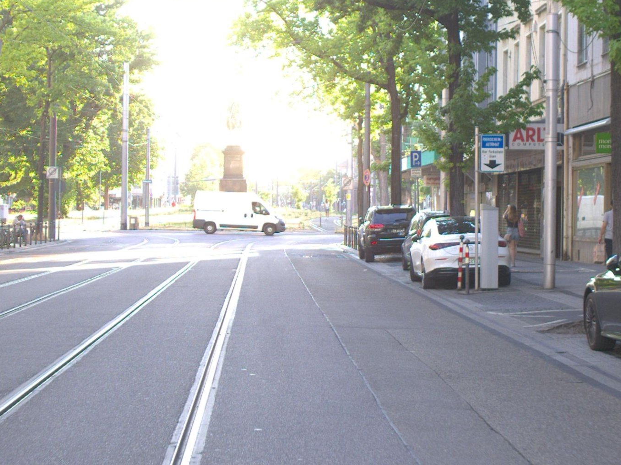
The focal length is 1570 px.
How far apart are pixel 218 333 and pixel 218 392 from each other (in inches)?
247

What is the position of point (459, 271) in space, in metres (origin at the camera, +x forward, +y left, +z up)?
(32.47, -3.06, -0.79)

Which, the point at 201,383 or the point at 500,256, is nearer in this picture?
the point at 201,383

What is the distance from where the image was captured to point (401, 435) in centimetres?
1084

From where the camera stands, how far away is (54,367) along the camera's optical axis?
48.8ft

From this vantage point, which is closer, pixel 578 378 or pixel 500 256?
pixel 578 378

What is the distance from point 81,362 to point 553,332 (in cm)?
771

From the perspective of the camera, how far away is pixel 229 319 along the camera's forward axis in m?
21.6

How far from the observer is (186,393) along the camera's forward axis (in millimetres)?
12983

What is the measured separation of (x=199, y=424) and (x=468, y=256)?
21.5 metres

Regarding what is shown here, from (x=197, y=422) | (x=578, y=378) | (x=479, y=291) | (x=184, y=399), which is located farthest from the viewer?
(x=479, y=291)

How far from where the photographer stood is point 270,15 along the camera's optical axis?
55485 millimetres

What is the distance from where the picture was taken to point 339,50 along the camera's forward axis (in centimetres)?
5515

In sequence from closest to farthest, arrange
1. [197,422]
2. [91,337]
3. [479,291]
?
[197,422] → [91,337] → [479,291]

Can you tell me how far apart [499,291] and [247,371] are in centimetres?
1662

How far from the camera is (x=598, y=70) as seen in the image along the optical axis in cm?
4315

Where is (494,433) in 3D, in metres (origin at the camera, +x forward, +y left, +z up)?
(11.19, -1.30, -1.41)

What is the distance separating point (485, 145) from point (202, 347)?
21.9 meters

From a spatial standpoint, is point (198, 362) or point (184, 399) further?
point (198, 362)

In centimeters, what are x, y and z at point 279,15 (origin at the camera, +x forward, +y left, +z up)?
(5785, 113, 792)

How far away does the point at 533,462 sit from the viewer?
1001cm

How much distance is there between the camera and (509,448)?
1047cm

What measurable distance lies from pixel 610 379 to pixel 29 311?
10214mm
